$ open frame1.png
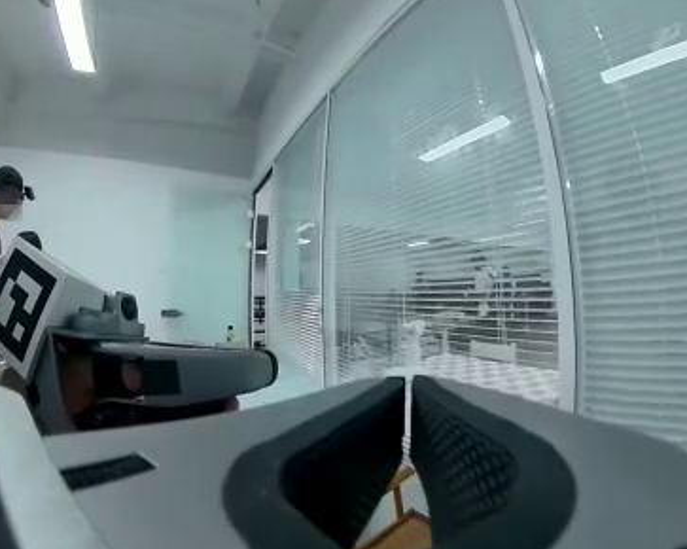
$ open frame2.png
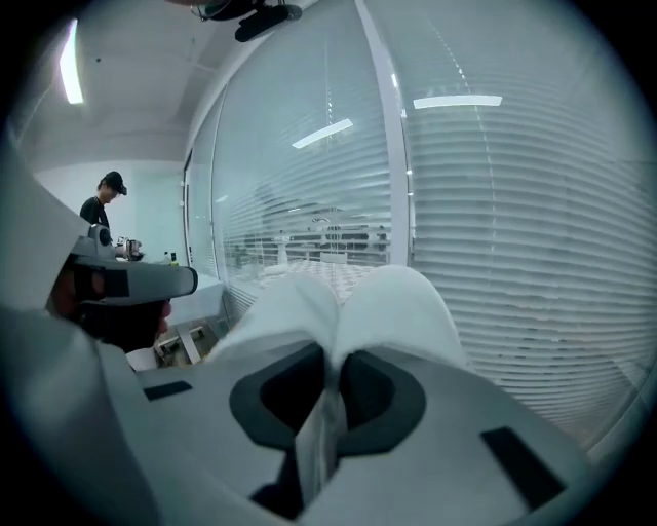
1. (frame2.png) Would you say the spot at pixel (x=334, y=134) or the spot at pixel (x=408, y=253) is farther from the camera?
the spot at pixel (x=334, y=134)
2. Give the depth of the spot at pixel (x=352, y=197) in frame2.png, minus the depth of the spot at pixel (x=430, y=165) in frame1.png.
-0.43 m
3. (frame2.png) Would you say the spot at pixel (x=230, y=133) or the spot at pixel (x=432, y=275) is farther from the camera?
the spot at pixel (x=230, y=133)
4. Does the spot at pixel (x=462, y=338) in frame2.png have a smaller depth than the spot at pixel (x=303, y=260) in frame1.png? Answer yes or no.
yes
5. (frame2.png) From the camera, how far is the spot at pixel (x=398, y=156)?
0.24 m
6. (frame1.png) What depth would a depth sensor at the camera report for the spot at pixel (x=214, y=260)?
2.88 m
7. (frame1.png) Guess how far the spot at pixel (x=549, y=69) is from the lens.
0.42 m
